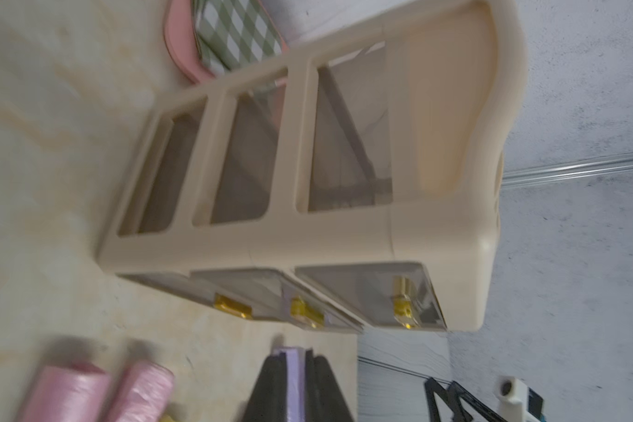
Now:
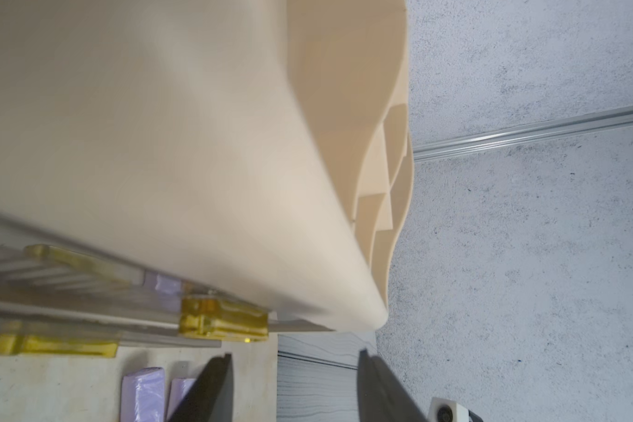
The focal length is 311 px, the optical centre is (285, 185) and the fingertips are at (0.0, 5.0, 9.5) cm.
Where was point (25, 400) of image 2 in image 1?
[234, 351]
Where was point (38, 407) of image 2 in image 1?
[238, 358]
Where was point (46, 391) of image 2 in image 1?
[242, 348]
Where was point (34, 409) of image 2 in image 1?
[237, 359]
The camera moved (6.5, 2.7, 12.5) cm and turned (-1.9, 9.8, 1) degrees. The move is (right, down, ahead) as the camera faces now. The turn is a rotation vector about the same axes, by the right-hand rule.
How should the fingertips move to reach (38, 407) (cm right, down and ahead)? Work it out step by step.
Match in image 1: (238, 358)
Lens distortion: small
Corrected for the turn = (238, 358) rotated by (1.9, -9.8, -1) degrees = (186, 353)
Shift in x = 186 − 38 = 148 px
Pixels from centre = 186 − 285 = -99 px
Depth = (focal length × move right − pixels from centre × move ahead) / shift = (311 × 6.5 − (-99) × 12.5) / 148 = (2021.5 − (-1237.5)) / 148 = 3259 / 148 = 22.0 cm
Right of the camera ≈ -17.7 cm
Down from the camera ≈ 14.7 cm
Offset = (right, down, depth) − fingertips = (-17.7, 14.7, 22.0) − (0.0, 5.0, 9.5) = (-17.7, 9.7, 12.5) cm
Is that point where the fingertips would close? no
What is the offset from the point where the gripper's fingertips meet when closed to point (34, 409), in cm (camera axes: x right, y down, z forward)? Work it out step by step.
Match in image 1: (237, 359)
Lens distortion: small
Corrected for the turn = (237, 359) rotated by (1.9, -9.8, -1) degrees = (185, 354)
Shift in x = 185 − 34 = 151 px
Pixels from centre = 185 − 285 = -100 px
Depth = (focal length × move right − pixels from centre × move ahead) / shift = (311 × 6.5 − (-100) × 12.5) / 151 = (2021.5 − (-1250)) / 151 = 3271.5 / 151 = 21.7 cm
Right of the camera ≈ -17.6 cm
Down from the camera ≈ 14.6 cm
Offset = (right, down, depth) − fingertips = (-17.6, 14.6, 21.7) − (0.0, 5.0, 9.5) = (-17.6, 9.6, 12.2) cm
Is that point where the fingertips would close? no
